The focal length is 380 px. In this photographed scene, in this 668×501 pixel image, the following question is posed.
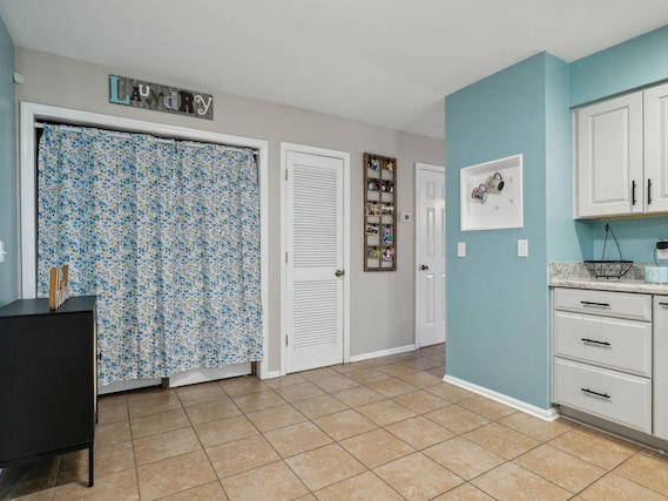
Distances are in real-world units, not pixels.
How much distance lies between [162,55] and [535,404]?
359 centimetres

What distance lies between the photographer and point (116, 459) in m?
2.19

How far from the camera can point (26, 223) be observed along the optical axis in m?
2.67

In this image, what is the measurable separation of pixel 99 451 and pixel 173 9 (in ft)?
8.49

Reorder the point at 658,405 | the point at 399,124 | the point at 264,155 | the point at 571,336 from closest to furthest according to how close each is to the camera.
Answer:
the point at 658,405, the point at 571,336, the point at 264,155, the point at 399,124

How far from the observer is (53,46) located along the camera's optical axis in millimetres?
2648

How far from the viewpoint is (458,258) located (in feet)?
10.6

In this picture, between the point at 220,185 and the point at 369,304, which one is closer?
the point at 220,185

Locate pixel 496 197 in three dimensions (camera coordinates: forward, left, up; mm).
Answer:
(3016, -1299, 423)

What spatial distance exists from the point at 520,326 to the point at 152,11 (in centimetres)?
313

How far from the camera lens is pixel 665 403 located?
203 cm

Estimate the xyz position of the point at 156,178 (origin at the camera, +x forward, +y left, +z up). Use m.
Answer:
(3.13, 1.42, 0.58)

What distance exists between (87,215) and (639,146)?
12.7ft

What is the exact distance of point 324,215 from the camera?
12.6 feet

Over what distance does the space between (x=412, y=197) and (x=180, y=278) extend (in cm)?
263

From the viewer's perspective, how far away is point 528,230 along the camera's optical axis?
8.78 feet

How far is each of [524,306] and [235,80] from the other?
9.29 ft

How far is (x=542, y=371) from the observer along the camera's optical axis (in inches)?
102

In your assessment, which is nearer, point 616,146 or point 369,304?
point 616,146

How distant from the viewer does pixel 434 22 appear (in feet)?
7.60

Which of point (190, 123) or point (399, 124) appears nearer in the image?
point (190, 123)

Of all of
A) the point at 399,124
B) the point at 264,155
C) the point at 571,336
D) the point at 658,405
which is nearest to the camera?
the point at 658,405

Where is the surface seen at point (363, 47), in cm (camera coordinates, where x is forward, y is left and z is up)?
(261, -20, 138)
